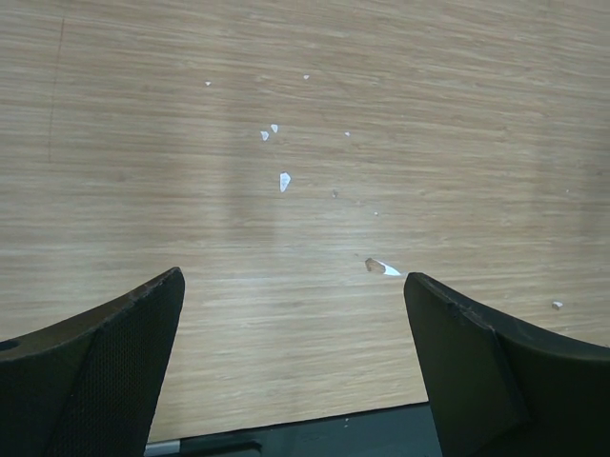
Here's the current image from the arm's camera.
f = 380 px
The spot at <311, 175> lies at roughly 327 millimeters from the camera.
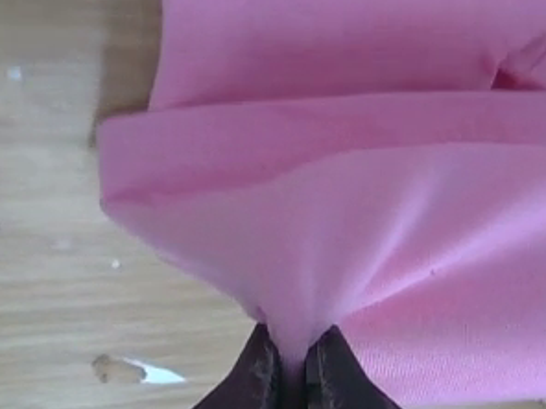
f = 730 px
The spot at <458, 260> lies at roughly 161 millimeters from the camera.
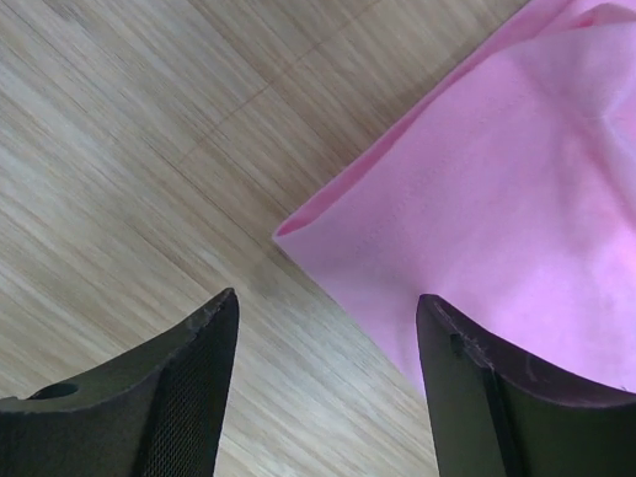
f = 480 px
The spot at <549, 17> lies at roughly 145 millimeters from the camera.
